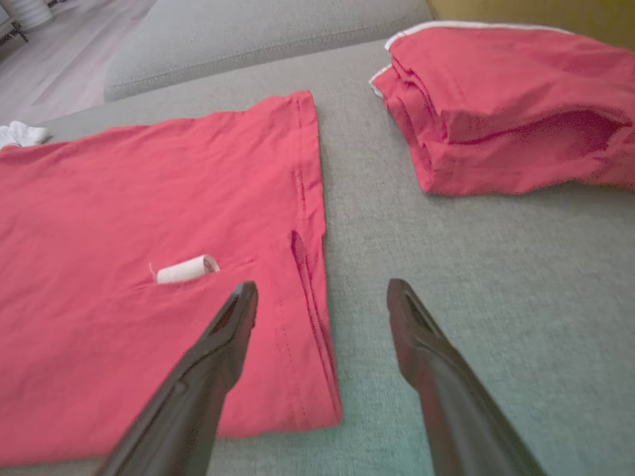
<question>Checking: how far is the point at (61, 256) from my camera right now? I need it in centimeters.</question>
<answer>20.6 cm</answer>
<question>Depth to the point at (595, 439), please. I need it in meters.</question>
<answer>0.111 m</answer>
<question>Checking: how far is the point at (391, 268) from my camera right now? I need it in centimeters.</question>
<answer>16.7 cm</answer>
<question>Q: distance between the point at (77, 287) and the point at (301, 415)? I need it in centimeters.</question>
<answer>15.4 cm</answer>
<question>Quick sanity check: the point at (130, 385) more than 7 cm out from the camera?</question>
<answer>yes</answer>
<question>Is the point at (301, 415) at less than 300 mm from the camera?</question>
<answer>yes</answer>
